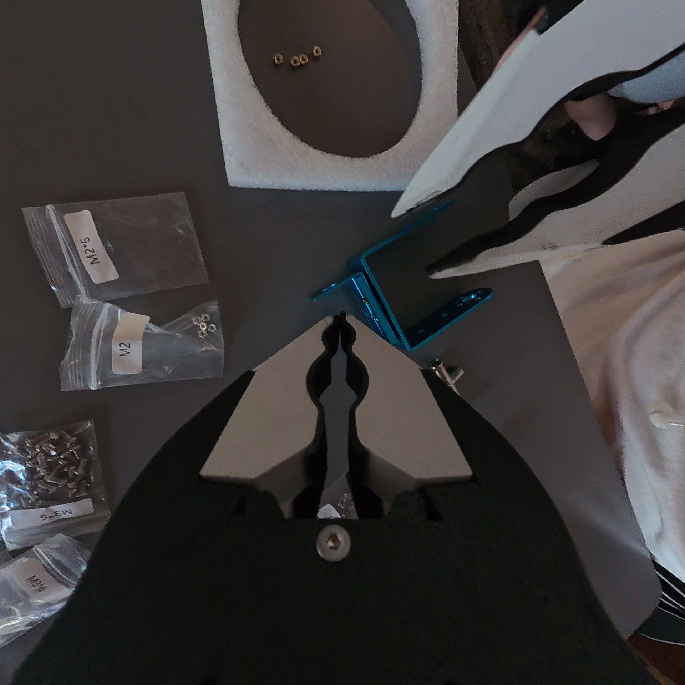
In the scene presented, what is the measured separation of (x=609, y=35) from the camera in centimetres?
8.0

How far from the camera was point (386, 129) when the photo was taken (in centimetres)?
15.2

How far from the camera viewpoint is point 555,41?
0.271ft

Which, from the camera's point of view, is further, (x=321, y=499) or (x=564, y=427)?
(x=564, y=427)

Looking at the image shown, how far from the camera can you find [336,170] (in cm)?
13.8

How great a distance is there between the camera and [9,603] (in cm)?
13.5

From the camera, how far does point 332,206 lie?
152 mm

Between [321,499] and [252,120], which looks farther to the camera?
[321,499]

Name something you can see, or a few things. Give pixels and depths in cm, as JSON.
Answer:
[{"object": "blue U-shaped metal bracket", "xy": [374, 311], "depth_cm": 14.7}]

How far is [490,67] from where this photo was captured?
128.0cm

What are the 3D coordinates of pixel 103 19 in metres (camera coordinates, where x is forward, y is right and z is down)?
(0.116, -0.096, -0.130)

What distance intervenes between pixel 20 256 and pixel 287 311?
113 mm

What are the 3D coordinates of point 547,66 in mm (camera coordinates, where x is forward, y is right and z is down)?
(86, 61, -83)

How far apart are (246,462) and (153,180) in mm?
134

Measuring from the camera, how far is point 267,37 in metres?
0.13

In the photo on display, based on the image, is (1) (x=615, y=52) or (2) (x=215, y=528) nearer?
(2) (x=215, y=528)

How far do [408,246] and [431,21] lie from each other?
0.343 feet

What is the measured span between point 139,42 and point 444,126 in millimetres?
141
